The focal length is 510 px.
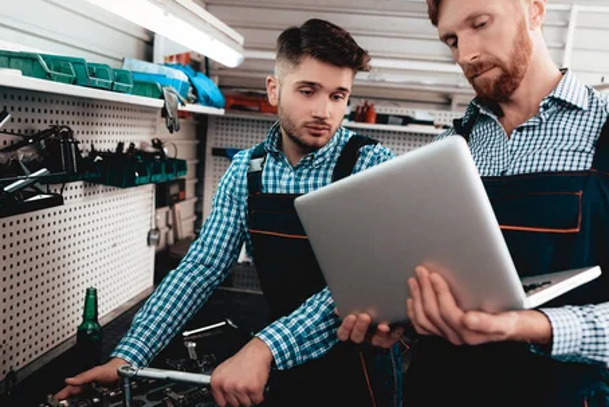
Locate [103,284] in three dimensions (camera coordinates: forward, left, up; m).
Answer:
(2.32, 0.90, -0.36)

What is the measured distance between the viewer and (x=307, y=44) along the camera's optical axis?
165 cm

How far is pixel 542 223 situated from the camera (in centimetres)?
105

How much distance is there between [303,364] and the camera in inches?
57.4

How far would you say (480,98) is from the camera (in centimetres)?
121

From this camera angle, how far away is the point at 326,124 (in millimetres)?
1634

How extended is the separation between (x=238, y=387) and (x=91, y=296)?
1022 millimetres

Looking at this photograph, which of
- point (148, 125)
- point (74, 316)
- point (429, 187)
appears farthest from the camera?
point (148, 125)

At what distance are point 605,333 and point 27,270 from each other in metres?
1.73

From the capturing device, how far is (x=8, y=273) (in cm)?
167

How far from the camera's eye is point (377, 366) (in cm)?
147

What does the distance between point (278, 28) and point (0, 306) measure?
2.91m

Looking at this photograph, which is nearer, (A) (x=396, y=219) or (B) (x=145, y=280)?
(A) (x=396, y=219)

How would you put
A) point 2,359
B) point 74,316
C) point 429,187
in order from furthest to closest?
point 74,316 → point 2,359 → point 429,187

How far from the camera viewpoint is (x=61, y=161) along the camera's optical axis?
171 centimetres

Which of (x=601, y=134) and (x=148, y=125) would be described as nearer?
(x=601, y=134)

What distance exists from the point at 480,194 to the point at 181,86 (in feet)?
6.75

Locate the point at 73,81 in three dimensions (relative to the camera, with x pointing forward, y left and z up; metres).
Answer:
(1.64, 0.73, 0.38)

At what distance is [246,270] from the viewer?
117 inches

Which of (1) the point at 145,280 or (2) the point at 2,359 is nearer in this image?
(2) the point at 2,359

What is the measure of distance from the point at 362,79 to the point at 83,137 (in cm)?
199

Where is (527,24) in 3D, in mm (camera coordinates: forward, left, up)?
(1091, -475, 379)

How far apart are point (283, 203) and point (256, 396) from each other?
2.08 feet
